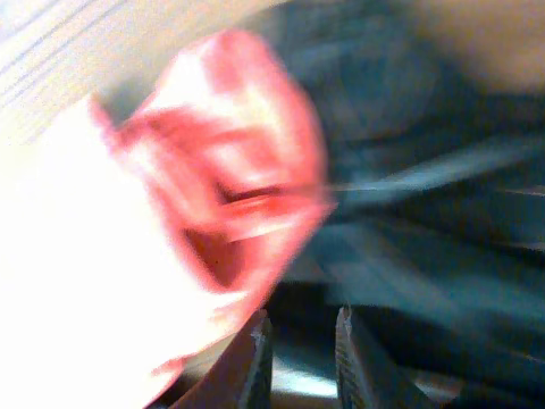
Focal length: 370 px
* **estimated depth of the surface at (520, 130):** 0.134 m.
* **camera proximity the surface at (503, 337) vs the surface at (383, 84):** The surface at (503, 337).
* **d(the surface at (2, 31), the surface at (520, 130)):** 0.355 m.
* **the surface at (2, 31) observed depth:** 0.295 m.
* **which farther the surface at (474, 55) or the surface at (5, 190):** The surface at (5, 190).
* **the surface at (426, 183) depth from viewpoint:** 0.150 m.
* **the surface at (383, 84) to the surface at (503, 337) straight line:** 0.115 m.
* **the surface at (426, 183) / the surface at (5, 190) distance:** 0.291 m.
